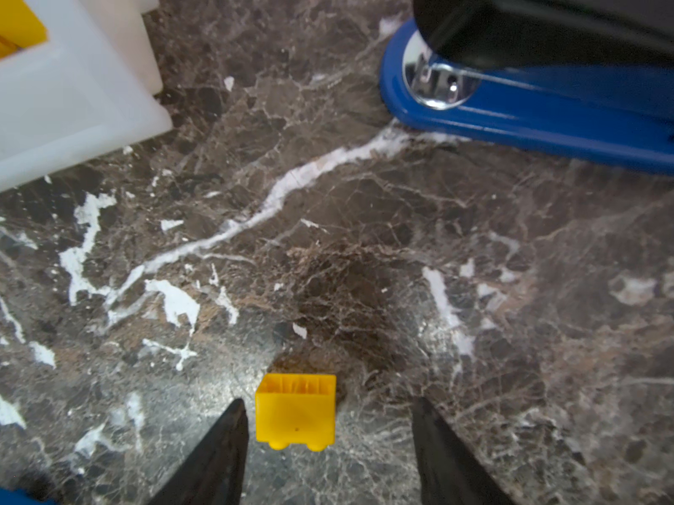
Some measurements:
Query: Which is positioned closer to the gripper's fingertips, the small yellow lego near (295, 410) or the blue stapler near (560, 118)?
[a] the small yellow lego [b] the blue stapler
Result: [a]
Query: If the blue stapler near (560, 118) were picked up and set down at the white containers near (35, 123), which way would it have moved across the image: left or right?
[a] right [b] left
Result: [b]
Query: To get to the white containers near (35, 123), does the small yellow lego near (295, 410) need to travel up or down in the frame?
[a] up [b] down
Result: [a]
